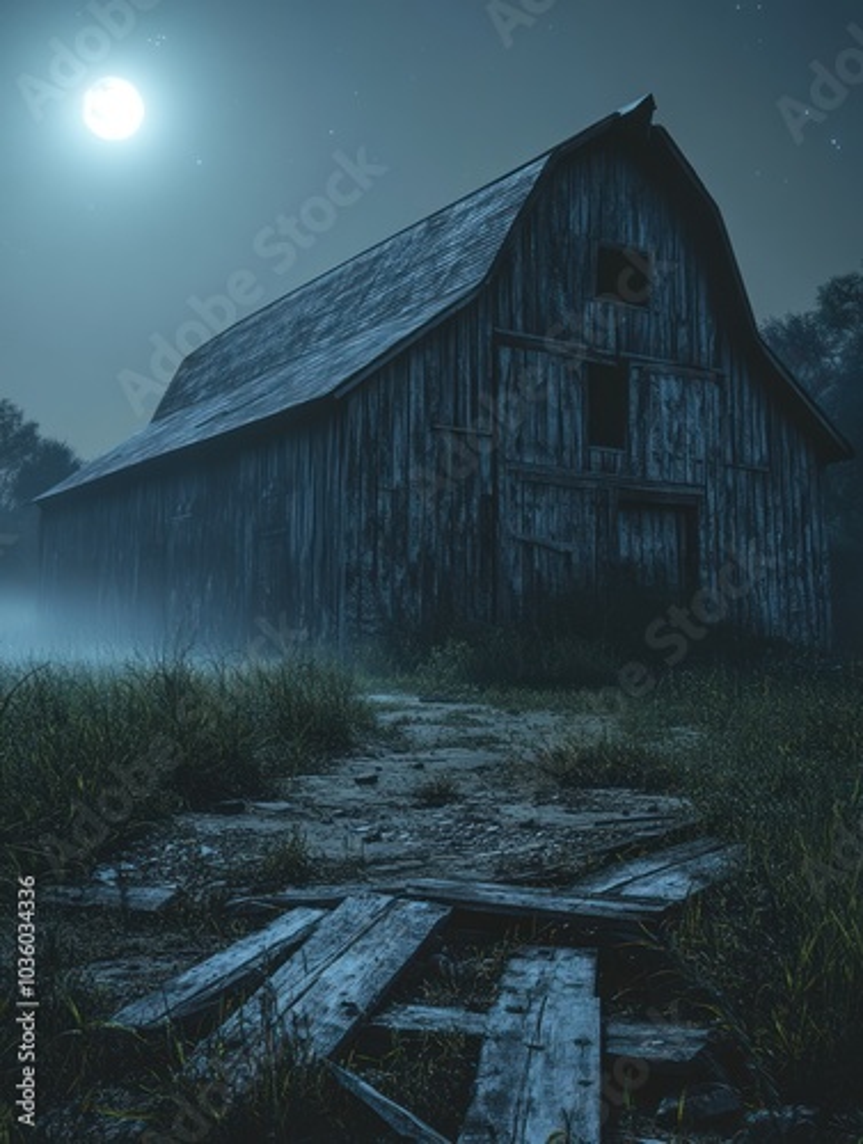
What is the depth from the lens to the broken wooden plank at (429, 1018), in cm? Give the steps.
Edges: (372, 1019), (486, 1025)
Real size parallel to the image plane: about 26.7 cm
Apparent size = sqrt((486 - 372)^2 + (1025 - 1019)^2) = 114 px
Focal length: about 980 px
Distance = focal length * real size / apparent size = 980 * 26.7 / 114 = 229.5 cm
